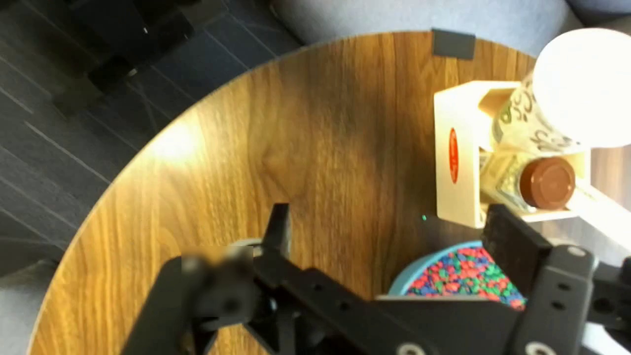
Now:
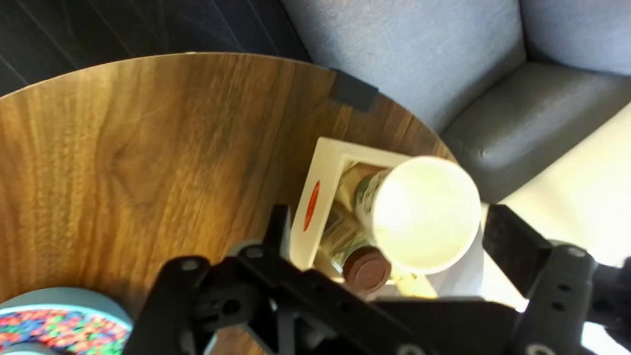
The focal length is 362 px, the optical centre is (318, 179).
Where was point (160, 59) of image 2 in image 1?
[282, 61]
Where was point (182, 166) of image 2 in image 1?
[320, 153]
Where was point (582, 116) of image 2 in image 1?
out of view
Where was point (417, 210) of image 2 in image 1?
[583, 88]
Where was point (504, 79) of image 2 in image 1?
hidden
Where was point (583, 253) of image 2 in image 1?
on the gripper
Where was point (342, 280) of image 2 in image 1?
[521, 209]
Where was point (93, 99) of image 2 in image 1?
[237, 108]
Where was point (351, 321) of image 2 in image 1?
on the gripper
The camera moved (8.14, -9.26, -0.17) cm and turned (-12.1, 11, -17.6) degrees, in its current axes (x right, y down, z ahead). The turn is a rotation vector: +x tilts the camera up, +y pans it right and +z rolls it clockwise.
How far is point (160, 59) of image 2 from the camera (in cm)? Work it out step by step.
Match in image 1: (282, 61)
Lens distortion: small
Without the rotation = (282, 61) rotated by (12.1, -11, 17.6) degrees = (259, -53)
Parallax in y = -53 - 59 = -112 px
Pixels from centre = -53 - 179 = -232 px
Depth = (focal length * move down - pixels from centre * move ahead) / parallax = (362 * (-9.26) - (-232) * (-0.17)) / (-112) = (-3352.12 - 39.44) / (-112) = -3391.56 / (-112) = 30.3 cm
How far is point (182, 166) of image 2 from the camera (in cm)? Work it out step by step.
Match in image 1: (320, 153)
Lens distortion: small
Without the rotation = (320, 153) rotated by (12.1, -11, 17.6) degrees = (270, 65)
Parallax in y = 65 - 166 = -101 px
Pixels from centre = 65 - 179 = -114 px
Depth = (focal length * move down - pixels from centre * move ahead) / parallax = (362 * (-9.26) - (-114) * (-0.17)) / (-101) = (-3352.12 - 19.38) / (-101) = -3371.5 / (-101) = 33.4 cm
